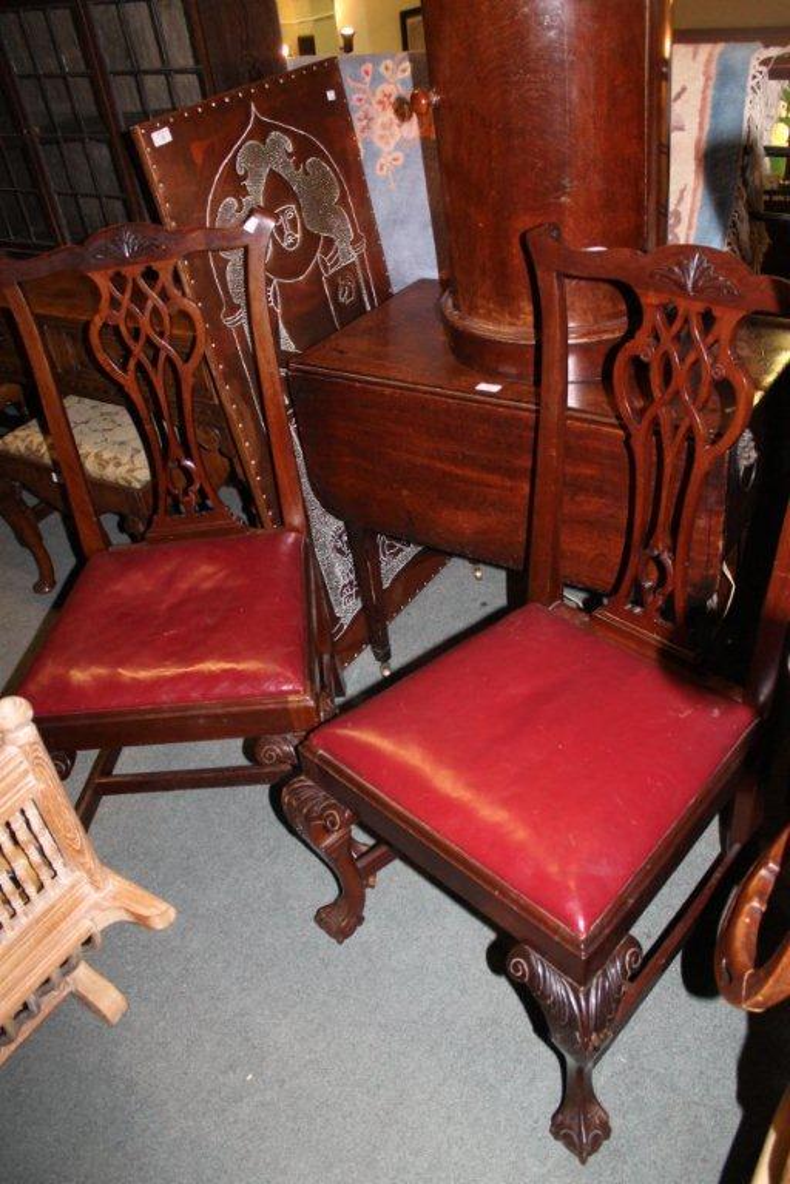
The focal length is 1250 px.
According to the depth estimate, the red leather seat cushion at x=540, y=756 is 1.55 m from the camera.
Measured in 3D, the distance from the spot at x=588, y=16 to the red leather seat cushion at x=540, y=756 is 0.95 m.
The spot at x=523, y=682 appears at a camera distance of 1.66 m.
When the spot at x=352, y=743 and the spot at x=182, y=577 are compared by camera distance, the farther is the spot at x=182, y=577.
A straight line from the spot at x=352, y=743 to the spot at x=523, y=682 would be 0.24 m long.
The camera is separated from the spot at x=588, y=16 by 1.61 m.
